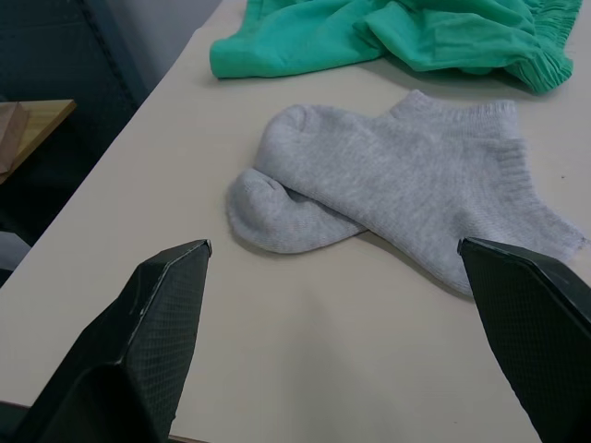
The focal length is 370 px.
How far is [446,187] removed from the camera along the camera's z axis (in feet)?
0.65

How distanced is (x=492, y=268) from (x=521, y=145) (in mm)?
156

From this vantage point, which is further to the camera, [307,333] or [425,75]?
[425,75]

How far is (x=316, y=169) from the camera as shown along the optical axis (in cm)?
21.1

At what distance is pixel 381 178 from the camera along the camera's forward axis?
20.4 centimetres

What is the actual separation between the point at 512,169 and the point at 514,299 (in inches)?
5.94

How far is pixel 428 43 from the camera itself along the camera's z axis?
11.77 inches

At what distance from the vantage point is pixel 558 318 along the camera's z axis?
6.3 centimetres

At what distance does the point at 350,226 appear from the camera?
0.643 feet

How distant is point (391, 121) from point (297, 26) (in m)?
0.19

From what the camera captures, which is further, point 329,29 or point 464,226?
point 329,29

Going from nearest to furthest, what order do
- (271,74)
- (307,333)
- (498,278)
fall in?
1. (498,278)
2. (307,333)
3. (271,74)

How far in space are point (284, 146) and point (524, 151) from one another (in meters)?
0.14

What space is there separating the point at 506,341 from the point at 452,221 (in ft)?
0.37

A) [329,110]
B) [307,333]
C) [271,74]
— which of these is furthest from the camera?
[271,74]

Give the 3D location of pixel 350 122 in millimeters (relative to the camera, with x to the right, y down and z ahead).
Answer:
(35, -63, 233)

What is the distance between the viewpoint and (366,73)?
1.100 feet

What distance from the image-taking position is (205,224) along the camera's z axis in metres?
0.22

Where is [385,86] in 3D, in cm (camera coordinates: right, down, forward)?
(7.8, -11.6, 31.5)

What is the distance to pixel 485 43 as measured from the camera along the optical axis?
266mm

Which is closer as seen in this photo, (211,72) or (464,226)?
(464,226)

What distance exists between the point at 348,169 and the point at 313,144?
33 mm

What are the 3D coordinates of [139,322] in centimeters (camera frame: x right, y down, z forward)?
(-2.6, 1.7, 6.0)
